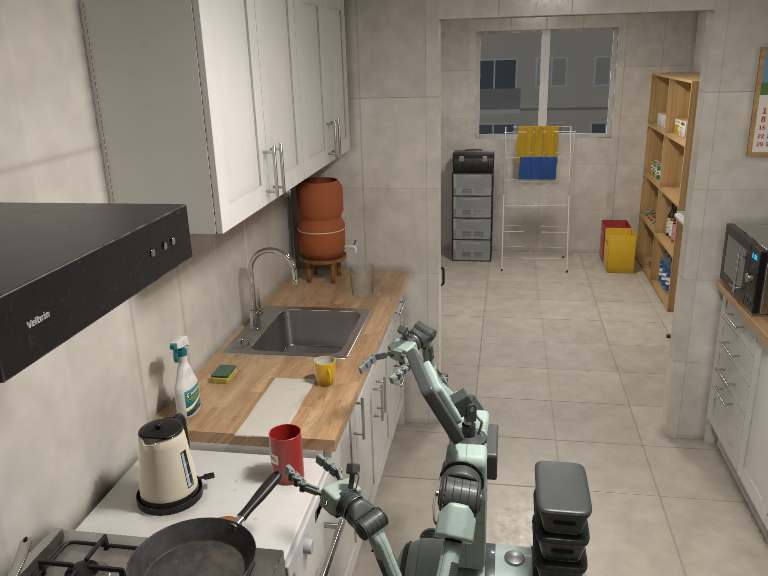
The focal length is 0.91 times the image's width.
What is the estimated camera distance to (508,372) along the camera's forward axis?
4.601 meters

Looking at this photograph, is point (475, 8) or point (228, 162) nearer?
point (228, 162)

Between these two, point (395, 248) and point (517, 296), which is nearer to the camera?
point (395, 248)

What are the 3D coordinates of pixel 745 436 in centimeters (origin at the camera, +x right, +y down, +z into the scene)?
(160.1, 65.8, 311.4)

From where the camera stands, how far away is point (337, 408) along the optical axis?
2.325m

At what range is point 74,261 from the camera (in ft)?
3.545

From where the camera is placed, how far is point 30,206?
147.4 centimetres

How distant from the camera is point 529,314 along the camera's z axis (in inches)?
219.41

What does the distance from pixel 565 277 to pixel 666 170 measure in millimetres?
1254

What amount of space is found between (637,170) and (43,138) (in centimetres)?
611.7

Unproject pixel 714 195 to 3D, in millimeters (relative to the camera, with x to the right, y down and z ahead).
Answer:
(1574, -441, 3350)

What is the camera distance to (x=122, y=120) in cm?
191.8

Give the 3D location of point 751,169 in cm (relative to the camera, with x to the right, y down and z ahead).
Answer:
(171.7, -55.4, 328.6)

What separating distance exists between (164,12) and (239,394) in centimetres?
125.1

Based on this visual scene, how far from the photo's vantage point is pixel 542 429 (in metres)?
3.911

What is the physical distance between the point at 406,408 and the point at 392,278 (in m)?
0.834

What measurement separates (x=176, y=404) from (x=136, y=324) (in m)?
0.295

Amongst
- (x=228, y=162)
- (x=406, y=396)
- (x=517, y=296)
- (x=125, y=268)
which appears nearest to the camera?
(x=125, y=268)

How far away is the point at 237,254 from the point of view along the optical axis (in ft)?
9.796

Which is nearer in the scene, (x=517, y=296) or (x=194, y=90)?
(x=194, y=90)

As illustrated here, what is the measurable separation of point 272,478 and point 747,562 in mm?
2180

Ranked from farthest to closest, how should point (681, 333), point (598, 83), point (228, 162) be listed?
point (598, 83)
point (681, 333)
point (228, 162)

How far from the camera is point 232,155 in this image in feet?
6.730
